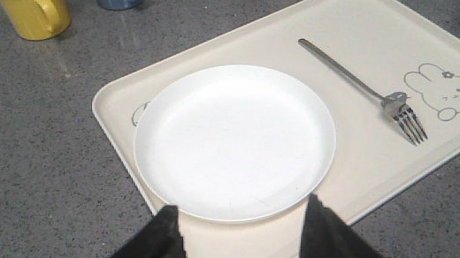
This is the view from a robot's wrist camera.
Can you estimate how wide the round white plate at pixel x=234, y=142 actually is?
(A) 0.099 metres (B) 0.330 metres (C) 0.180 metres (D) 0.602 metres
(C) 0.180 metres
